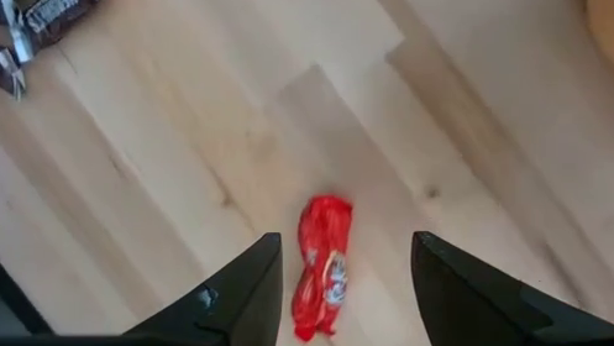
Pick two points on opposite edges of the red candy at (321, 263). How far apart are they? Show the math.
Real span ~ 7.9 cm
Endpoints: (316, 332), (327, 196)
Apparent span = sqrt((327 - 316)**2 + (332 - 196)**2) = 136 px
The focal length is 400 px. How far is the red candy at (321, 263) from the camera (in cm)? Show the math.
Depth = focal length * real span / apparent span = 400 * 7.9 / 136 = 23.2 cm
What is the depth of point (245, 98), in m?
0.227
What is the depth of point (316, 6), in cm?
20.8
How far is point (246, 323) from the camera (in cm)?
6.8
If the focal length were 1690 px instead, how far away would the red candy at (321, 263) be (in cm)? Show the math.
Depth = focal length * real span / apparent span = 1690 * 7.9 / 136 = 98.2 cm
